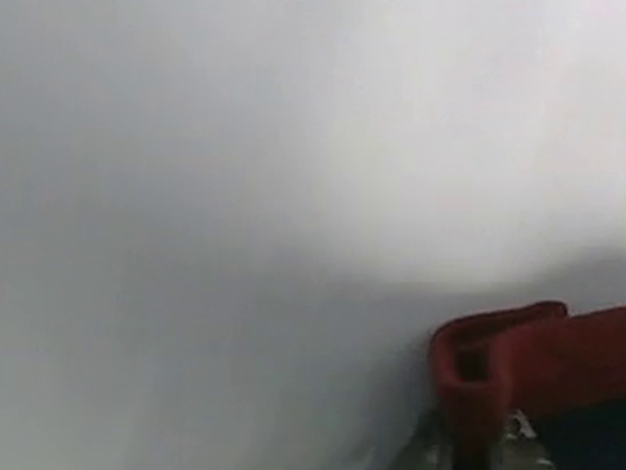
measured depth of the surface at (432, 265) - 144 mm
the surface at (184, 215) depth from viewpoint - 121 mm
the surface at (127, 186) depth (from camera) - 116 mm
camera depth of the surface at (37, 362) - 116 mm
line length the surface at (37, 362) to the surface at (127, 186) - 25 mm
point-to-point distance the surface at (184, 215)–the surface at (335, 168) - 23 mm
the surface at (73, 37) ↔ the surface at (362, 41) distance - 39 mm
